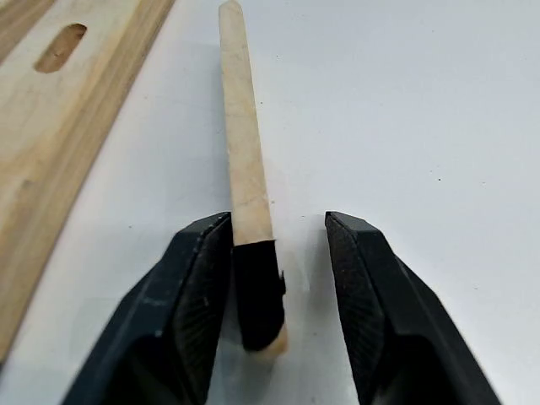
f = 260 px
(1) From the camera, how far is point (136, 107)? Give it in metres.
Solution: 0.131 metres
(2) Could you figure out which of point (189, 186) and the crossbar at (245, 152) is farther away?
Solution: point (189, 186)
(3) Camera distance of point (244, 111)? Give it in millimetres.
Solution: 97 millimetres
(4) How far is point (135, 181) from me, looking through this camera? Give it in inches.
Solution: 4.5 inches
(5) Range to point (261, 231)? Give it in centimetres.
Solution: 7.8 centimetres
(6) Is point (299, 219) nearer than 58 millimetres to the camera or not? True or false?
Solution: false
